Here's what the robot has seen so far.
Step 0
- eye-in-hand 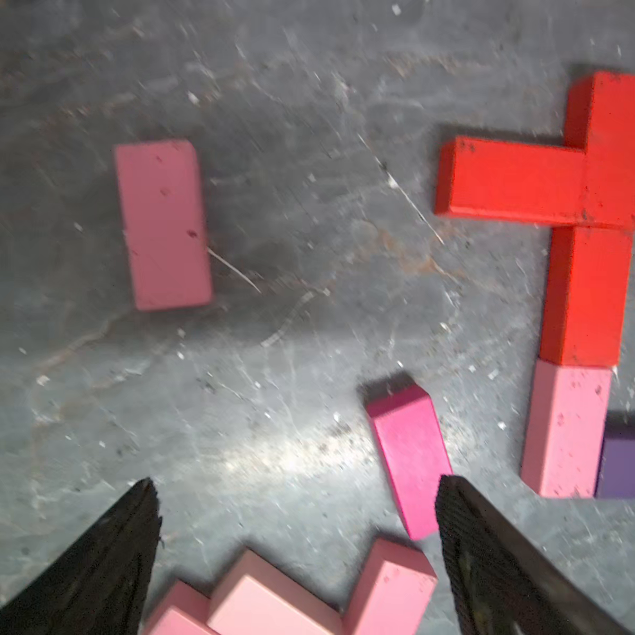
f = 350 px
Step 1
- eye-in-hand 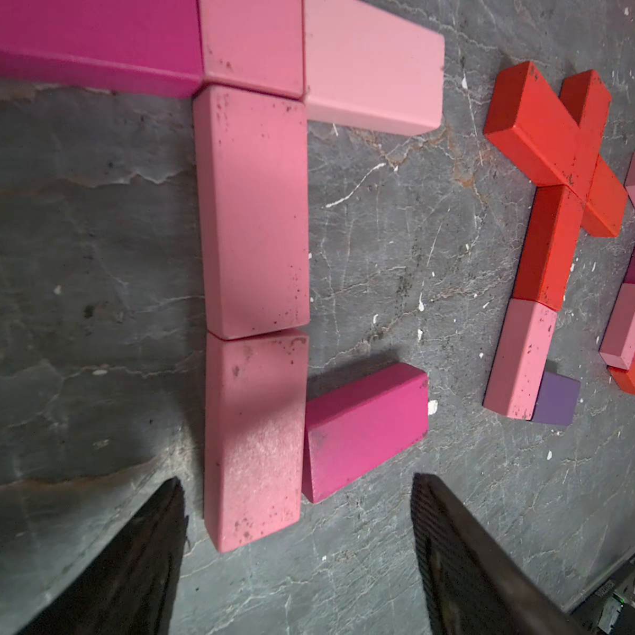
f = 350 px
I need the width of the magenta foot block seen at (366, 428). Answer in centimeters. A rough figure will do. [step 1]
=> 3
